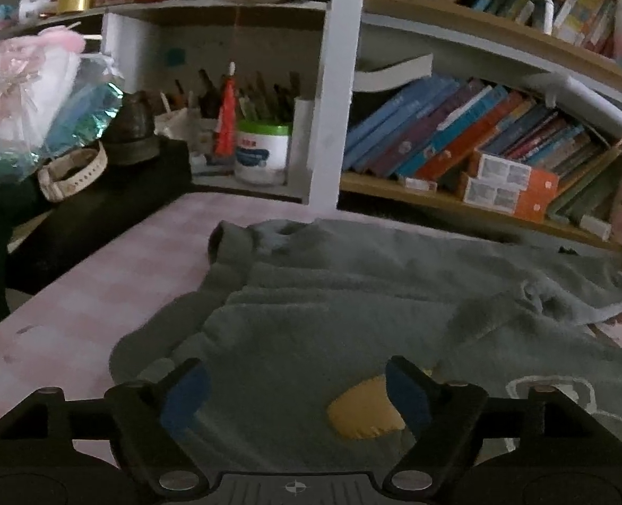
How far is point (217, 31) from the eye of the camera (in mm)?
744

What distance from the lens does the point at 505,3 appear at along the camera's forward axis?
48.9 centimetres

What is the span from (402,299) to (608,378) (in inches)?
7.64

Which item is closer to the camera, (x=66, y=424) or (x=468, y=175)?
(x=66, y=424)

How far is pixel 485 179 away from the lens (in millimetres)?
543

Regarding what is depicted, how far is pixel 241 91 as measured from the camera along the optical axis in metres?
0.713

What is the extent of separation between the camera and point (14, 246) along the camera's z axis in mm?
309

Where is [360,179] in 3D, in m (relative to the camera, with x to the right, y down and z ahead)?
(0.076, -0.112, 0.593)

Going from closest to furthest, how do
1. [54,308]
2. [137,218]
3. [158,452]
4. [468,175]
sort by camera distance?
1. [158,452]
2. [54,308]
3. [137,218]
4. [468,175]

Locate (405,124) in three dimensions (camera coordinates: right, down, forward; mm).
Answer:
(148, -201, 588)

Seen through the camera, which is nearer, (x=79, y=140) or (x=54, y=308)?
(x=54, y=308)

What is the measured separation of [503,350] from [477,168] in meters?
0.357

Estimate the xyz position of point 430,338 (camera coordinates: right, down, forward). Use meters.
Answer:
(0.082, 0.058, 0.258)

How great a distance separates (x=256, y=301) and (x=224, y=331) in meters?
0.033

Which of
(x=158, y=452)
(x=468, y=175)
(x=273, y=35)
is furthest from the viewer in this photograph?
(x=273, y=35)

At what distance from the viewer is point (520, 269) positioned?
0.413 metres

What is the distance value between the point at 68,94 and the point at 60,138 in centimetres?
7.6

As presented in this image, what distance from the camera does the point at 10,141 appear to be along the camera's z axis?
30.2 cm

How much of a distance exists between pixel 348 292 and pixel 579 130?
55.5 cm

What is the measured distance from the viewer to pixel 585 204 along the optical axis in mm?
580

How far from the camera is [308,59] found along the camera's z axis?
74.1 centimetres

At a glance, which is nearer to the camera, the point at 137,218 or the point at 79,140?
the point at 79,140

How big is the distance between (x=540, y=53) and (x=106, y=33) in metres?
0.736
